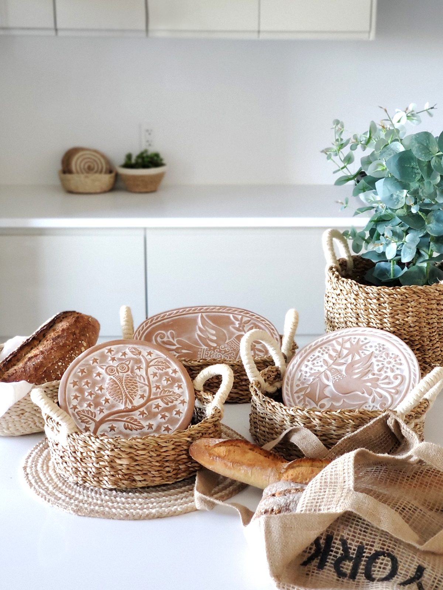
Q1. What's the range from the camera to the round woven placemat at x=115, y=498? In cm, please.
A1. 134.1 cm

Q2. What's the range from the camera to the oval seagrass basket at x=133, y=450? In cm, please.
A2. 130.8 cm

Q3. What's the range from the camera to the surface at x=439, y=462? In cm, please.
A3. 121.5 cm

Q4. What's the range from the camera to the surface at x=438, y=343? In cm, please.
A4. 164.5 cm

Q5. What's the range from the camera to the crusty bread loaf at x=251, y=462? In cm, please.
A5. 132.2 cm

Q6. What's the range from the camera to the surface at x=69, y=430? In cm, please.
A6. 133.0 cm

